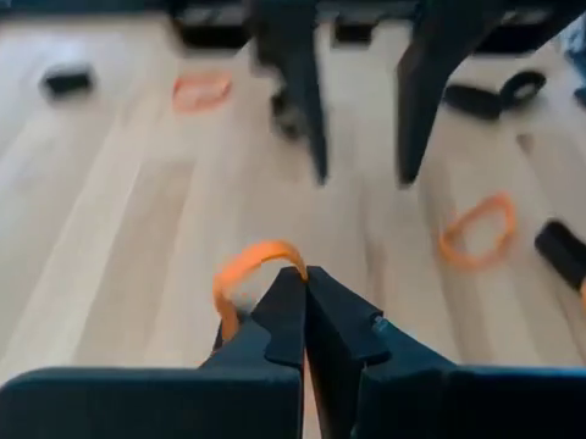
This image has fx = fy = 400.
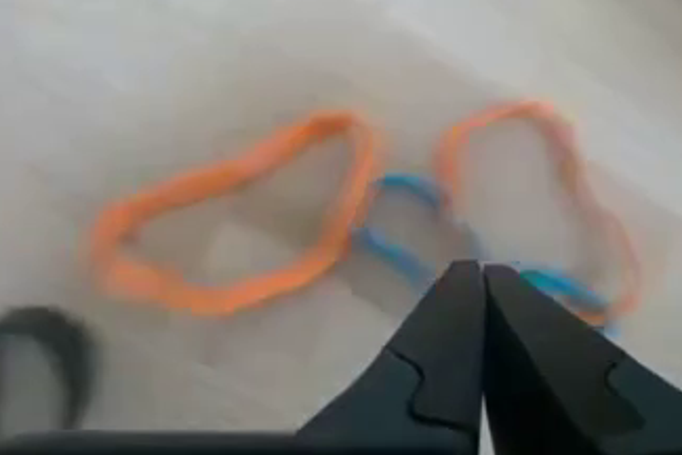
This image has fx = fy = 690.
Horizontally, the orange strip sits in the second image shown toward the left.
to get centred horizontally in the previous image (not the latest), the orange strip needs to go left.
